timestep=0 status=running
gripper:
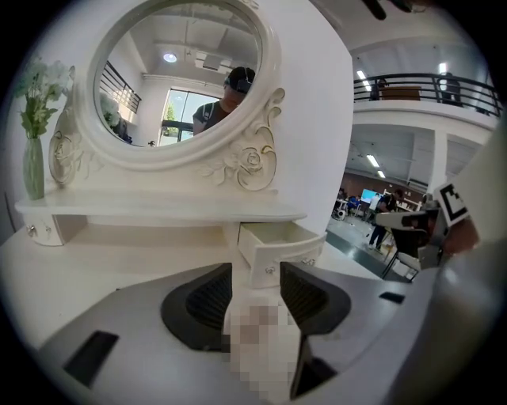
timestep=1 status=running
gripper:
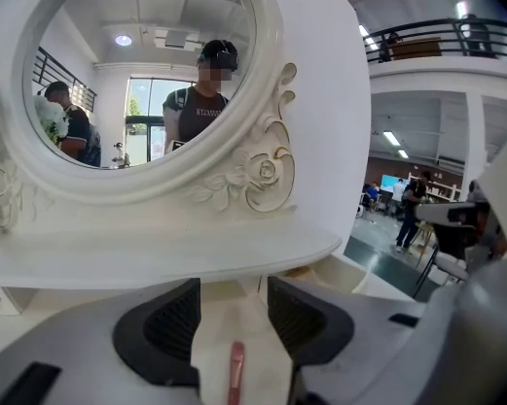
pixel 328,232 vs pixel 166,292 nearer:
Pixel 166,292
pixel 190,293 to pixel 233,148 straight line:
21.2cm
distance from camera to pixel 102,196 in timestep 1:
14.2cm
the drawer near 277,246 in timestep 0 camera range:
15.2cm
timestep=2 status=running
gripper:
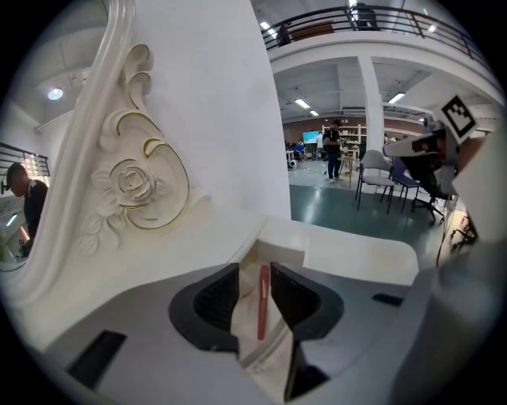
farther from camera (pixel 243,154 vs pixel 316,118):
Pixel 316,118
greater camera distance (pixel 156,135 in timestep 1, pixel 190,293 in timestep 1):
Pixel 156,135 in timestep 1
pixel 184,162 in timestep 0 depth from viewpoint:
22.7cm
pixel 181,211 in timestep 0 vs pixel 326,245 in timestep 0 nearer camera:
Pixel 181,211 in timestep 0
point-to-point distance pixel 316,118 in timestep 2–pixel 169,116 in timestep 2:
547.8cm
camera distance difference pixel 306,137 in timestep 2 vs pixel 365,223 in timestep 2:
287.1cm
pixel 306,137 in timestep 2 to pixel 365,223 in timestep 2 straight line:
415.0cm
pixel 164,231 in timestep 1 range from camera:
20.5cm
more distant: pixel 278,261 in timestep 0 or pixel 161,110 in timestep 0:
Pixel 161,110 in timestep 0
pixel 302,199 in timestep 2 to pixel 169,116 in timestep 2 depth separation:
206.7cm
